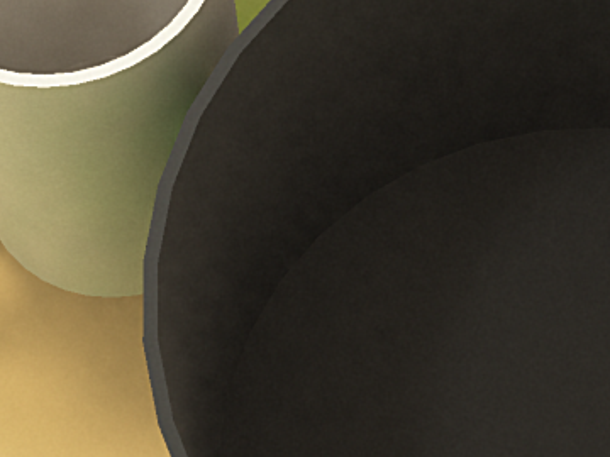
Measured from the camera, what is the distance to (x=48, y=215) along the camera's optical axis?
19.07 inches

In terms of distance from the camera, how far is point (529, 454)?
49.7cm

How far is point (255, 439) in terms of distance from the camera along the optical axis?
501 mm

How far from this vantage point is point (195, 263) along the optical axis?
442 millimetres

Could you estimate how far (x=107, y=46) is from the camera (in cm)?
54.7

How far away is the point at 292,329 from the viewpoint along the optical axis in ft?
1.686

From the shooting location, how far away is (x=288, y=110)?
461 millimetres

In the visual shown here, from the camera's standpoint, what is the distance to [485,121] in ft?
1.723

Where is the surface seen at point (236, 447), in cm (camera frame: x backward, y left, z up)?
(-50.1, 1.7, -5.4)

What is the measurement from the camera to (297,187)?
492 mm
